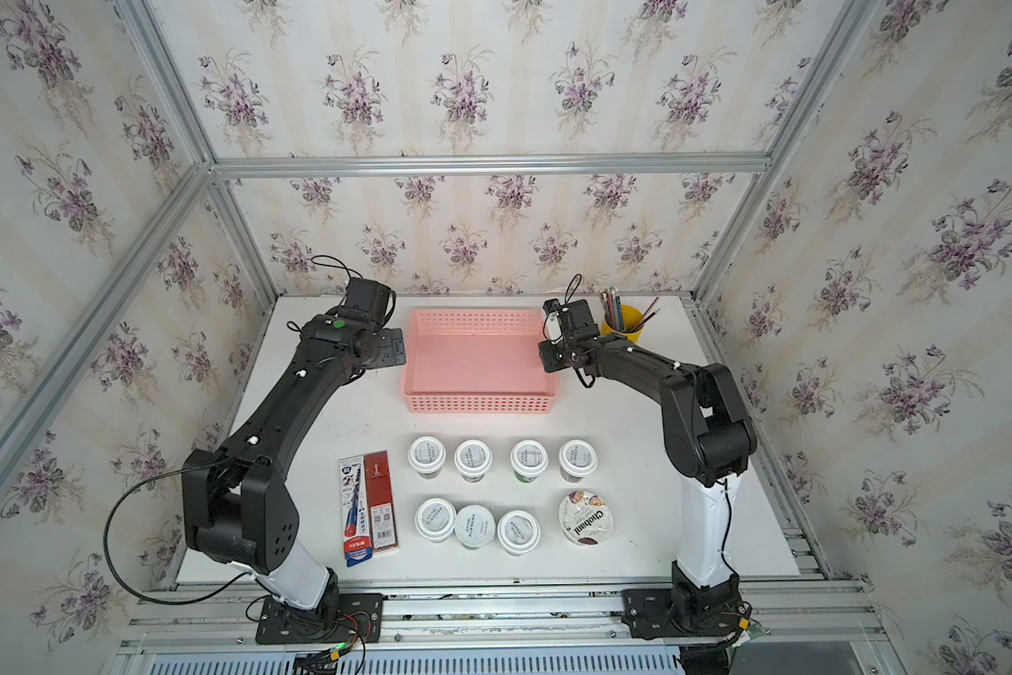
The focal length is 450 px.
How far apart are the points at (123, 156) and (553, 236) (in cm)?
88.2
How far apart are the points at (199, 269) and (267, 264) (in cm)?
23.6
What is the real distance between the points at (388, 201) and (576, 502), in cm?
77.1
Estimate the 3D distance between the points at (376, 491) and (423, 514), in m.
0.138
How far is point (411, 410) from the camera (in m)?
0.989
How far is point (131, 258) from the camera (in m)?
0.738
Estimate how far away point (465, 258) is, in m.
1.186
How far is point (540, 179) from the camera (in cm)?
103.4
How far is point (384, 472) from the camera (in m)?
0.898
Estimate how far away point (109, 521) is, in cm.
39.0
